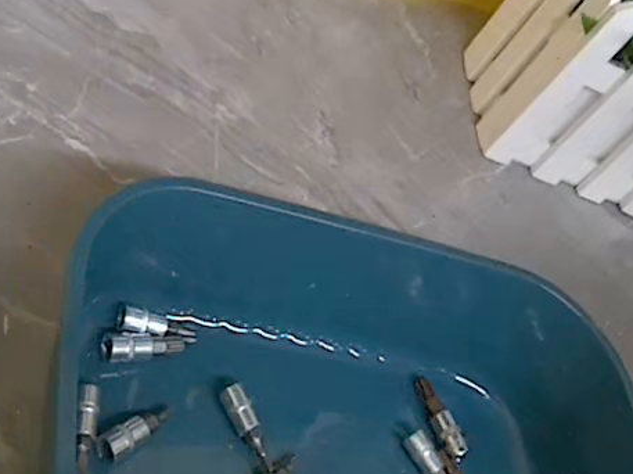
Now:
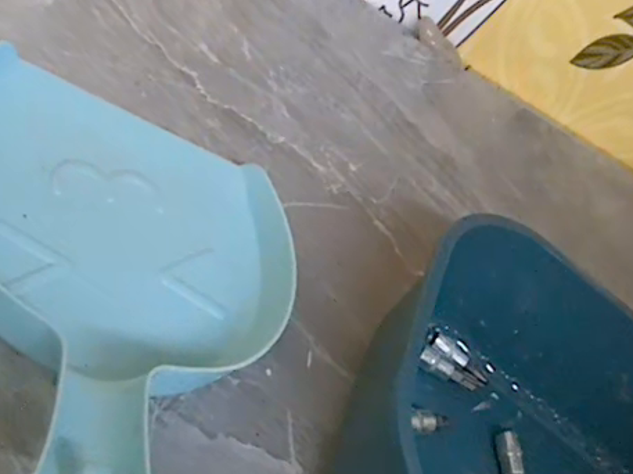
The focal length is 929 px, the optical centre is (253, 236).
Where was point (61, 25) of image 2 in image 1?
out of view
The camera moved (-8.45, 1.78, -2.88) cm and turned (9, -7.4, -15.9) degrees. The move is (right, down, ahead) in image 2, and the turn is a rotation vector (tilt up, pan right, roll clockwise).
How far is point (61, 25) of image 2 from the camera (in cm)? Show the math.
In image 1: out of view, so can't triangulate
Depth ≈ 40.8 cm
